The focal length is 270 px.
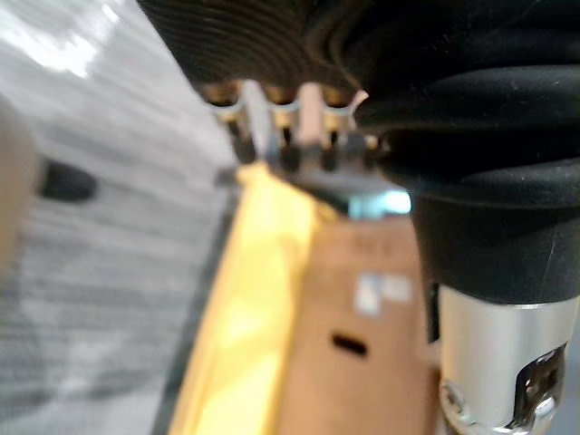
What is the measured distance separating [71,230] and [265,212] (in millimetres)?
346

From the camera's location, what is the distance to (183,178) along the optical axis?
618mm

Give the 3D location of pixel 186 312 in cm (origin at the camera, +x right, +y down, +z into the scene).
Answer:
(-25.3, 19.6, 62.3)

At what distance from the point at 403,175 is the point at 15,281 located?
61.4 centimetres

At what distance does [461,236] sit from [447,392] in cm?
9.6

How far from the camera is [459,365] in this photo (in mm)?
103

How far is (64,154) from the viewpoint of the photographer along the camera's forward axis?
48.9 cm

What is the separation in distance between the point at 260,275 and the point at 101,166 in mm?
366

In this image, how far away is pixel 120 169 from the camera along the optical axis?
0.54m

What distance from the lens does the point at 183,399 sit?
0.44m

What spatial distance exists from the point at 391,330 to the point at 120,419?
547 millimetres

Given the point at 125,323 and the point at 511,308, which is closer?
the point at 511,308

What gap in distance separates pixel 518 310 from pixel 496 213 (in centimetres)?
3.4

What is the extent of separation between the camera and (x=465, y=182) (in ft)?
0.20

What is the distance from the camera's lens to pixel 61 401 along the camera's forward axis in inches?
18.73

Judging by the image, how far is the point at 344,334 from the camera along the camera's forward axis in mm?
505

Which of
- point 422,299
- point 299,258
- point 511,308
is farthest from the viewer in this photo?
point 299,258

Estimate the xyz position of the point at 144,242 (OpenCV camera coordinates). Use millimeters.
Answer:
(-316, 35, 567)

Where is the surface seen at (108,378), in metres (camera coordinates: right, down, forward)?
(-0.361, 0.291, 0.523)

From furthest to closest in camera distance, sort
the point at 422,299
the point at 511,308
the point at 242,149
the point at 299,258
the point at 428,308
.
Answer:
the point at 299,258 → the point at 422,299 → the point at 242,149 → the point at 428,308 → the point at 511,308

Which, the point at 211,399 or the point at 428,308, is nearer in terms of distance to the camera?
the point at 428,308

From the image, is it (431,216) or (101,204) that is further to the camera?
(101,204)

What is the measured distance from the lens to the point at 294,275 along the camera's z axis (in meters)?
0.58
